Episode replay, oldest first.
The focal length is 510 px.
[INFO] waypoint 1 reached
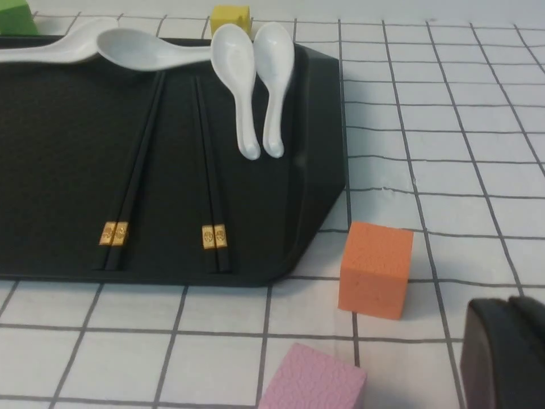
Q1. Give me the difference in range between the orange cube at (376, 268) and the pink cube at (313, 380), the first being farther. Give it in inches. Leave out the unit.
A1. 1.5

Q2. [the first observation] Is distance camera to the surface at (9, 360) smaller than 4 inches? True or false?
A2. false

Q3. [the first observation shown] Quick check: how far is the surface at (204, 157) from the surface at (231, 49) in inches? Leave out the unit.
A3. 4.7

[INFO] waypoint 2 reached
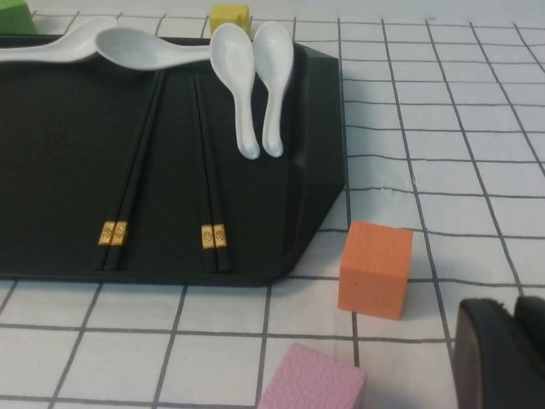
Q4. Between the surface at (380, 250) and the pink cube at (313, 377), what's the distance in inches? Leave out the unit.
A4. 3.0

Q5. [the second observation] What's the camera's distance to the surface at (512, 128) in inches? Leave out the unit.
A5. 15.0

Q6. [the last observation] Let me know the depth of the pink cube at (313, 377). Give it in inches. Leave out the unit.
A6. 8.2

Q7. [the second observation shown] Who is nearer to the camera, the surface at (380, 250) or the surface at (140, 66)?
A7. surface at (380, 250)

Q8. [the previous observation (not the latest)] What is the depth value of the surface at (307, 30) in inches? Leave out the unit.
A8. 20.0

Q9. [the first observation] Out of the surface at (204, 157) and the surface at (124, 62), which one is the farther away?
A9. surface at (124, 62)

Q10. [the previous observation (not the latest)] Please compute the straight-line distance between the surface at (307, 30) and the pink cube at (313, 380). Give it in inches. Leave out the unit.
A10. 15.3

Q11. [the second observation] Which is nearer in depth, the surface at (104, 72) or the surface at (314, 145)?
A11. surface at (314, 145)

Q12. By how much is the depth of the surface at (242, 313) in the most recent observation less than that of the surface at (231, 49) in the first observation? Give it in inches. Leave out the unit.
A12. 6.4

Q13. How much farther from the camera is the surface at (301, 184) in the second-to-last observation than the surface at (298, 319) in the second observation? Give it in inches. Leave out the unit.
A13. 1.8

